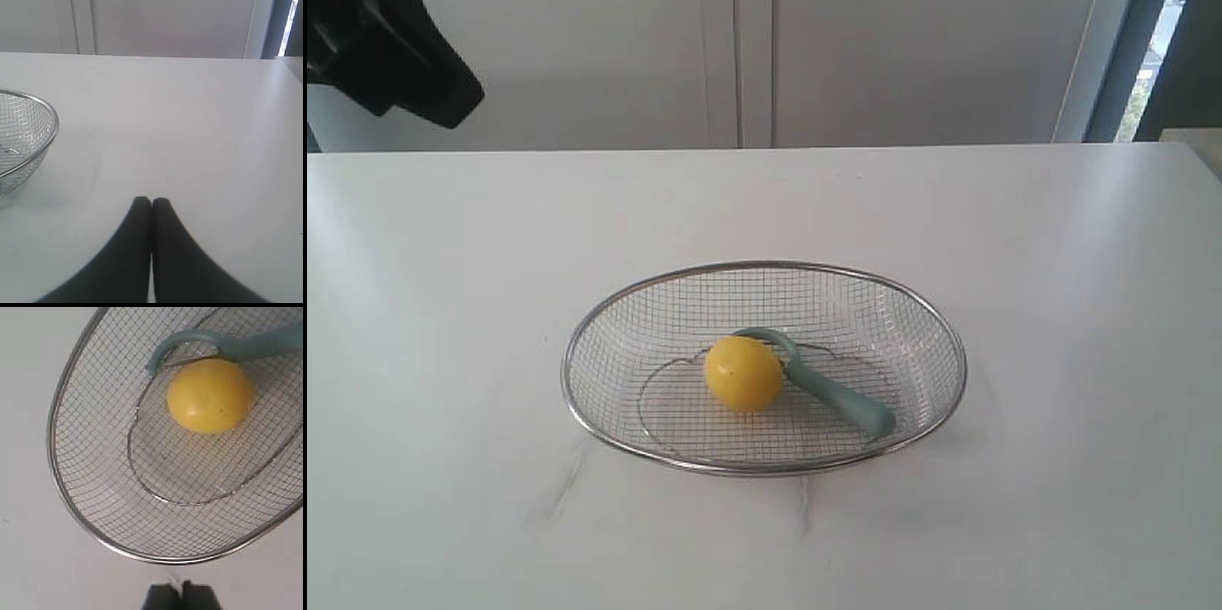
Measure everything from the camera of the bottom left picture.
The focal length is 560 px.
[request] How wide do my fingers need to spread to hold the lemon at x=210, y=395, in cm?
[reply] The lemon at x=210, y=395 is roughly 6.5 cm across.
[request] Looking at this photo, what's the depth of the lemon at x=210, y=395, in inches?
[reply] The estimated depth of the lemon at x=210, y=395 from the camera is 15.9 in.
